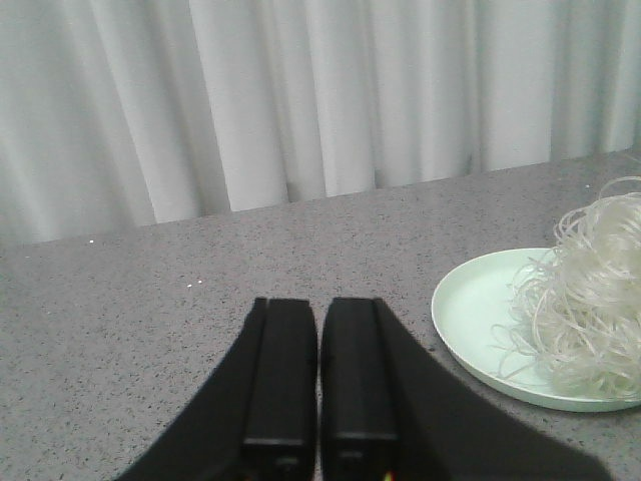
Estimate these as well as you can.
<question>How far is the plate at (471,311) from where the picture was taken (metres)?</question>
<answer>~0.419 m.</answer>
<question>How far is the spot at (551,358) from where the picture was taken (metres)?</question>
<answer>~0.324 m.</answer>
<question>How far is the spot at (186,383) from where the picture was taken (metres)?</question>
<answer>~0.394 m.</answer>
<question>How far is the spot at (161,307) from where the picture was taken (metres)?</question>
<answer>~0.500 m.</answer>
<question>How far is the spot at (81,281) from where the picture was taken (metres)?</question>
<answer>~0.577 m.</answer>
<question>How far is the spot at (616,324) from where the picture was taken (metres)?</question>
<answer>~0.302 m.</answer>
